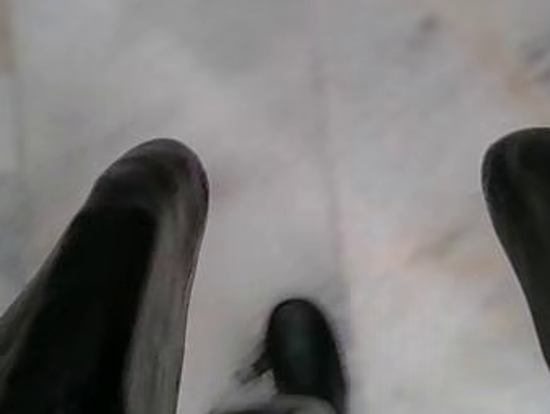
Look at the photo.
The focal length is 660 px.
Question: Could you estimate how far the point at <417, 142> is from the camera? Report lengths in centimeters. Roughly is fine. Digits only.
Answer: 66

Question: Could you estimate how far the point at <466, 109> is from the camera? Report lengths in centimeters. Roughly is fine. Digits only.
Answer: 66

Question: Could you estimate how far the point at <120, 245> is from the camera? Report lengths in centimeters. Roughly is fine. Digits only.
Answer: 7

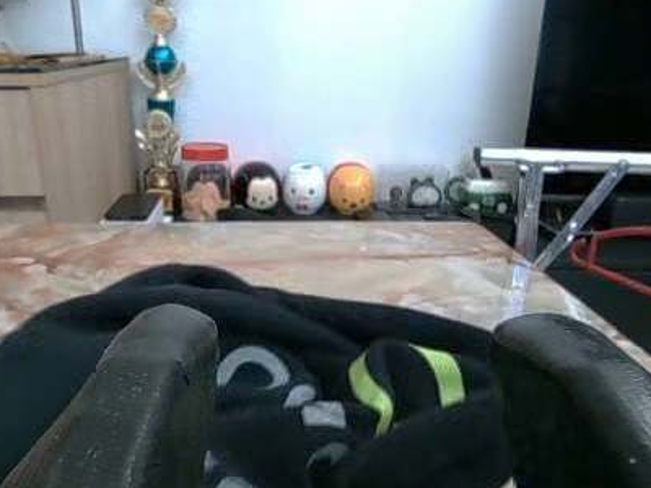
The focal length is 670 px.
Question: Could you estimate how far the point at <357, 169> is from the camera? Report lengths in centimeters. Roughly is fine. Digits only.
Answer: 143

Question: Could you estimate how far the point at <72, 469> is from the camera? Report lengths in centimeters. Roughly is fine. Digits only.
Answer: 6

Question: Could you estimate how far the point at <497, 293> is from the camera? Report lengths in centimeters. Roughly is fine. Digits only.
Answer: 59

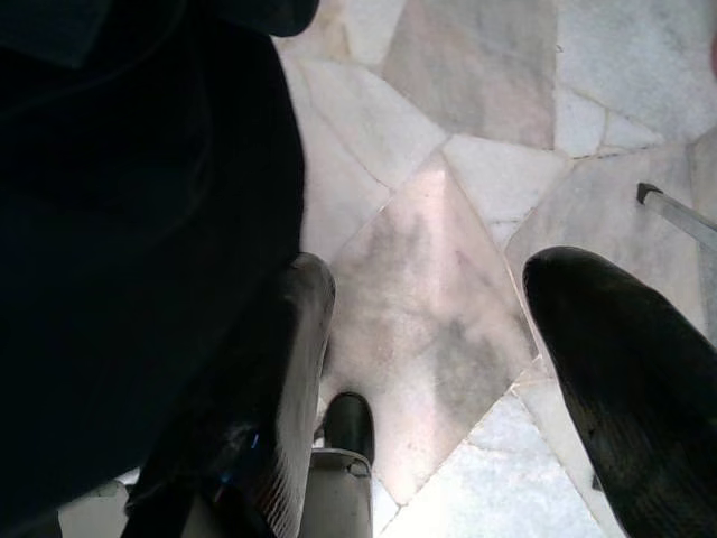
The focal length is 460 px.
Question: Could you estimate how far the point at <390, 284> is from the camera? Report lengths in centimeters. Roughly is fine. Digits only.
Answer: 67

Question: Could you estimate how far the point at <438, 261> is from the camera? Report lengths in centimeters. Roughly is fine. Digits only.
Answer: 67

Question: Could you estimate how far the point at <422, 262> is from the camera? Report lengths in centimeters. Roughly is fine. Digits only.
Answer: 67

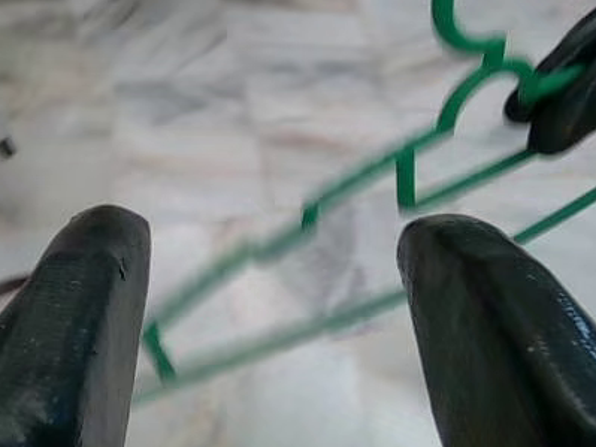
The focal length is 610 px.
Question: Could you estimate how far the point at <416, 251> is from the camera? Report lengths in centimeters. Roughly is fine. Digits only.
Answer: 10

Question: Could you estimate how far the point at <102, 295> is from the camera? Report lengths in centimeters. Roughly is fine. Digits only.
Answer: 7

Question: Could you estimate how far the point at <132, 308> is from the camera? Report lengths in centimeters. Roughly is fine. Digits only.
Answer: 8

